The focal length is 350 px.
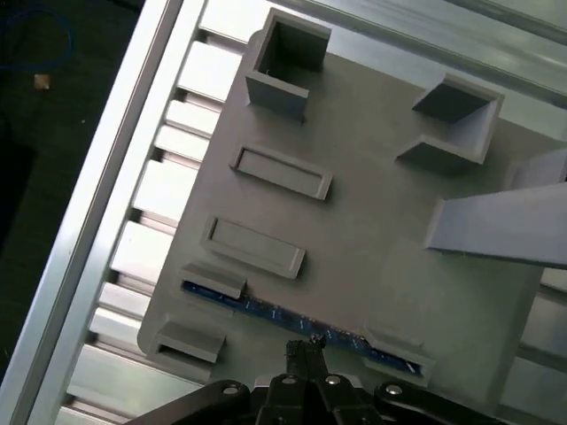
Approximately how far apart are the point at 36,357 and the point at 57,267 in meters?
0.055

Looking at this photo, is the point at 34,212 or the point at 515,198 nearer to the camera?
the point at 515,198

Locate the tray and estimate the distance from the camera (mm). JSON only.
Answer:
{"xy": [371, 204], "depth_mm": 209}

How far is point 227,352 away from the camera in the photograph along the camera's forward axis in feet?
0.678

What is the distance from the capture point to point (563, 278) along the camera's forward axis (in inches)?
8.64

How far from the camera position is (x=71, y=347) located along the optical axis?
0.210 metres

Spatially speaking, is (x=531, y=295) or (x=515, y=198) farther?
(x=531, y=295)

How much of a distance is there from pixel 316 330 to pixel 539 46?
227 millimetres

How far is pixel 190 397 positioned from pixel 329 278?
0.122 metres

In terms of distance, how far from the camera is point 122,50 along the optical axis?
1042 millimetres

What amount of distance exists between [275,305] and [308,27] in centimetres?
15.1

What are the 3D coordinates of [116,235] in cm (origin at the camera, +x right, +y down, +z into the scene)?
(-10.1, 1.1, 21.3)

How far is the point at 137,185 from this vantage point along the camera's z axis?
0.214m

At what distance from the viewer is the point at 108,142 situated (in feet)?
0.699

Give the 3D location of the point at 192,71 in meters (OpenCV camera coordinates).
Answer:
(-0.055, -0.091, 0.217)

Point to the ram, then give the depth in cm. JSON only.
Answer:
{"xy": [257, 308], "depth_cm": 19.0}

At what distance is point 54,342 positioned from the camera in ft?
0.695

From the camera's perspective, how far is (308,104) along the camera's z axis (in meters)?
0.210

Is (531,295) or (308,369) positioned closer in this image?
(308,369)
